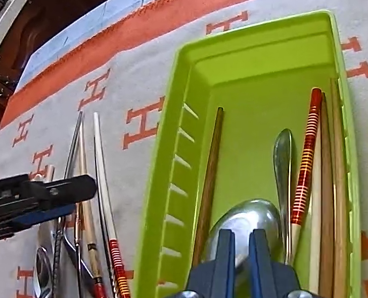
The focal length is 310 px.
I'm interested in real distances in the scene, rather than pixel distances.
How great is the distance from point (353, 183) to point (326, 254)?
52 mm

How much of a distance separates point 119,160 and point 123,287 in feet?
0.377

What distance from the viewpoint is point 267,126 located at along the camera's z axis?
21.0cm

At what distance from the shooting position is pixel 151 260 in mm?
170

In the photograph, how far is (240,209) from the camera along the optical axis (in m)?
0.179

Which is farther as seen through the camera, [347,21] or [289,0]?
[289,0]

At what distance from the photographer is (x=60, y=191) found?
20.5 cm

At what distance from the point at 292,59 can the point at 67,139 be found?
0.265 metres

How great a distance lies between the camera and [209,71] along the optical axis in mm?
243

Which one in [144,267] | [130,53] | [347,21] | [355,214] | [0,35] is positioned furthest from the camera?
[0,35]

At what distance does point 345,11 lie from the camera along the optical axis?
0.725 ft

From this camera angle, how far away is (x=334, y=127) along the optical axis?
17.7 centimetres

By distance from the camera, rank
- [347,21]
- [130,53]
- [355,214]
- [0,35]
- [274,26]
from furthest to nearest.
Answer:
1. [0,35]
2. [130,53]
3. [347,21]
4. [274,26]
5. [355,214]

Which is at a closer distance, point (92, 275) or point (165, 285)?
point (165, 285)

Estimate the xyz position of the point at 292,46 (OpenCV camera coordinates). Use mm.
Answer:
(75, -74, 204)

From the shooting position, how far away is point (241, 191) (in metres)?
0.199

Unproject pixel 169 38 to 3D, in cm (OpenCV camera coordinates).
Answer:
(-2.0, -12.3, 33.0)

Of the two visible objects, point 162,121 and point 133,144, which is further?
point 133,144

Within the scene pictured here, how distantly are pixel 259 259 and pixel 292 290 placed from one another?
1.8 centimetres

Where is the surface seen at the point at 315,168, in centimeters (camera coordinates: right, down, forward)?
(7.8, 1.1, 17.2)

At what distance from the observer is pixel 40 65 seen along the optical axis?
548 mm

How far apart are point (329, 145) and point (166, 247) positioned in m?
0.118

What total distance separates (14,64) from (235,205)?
2.504 feet
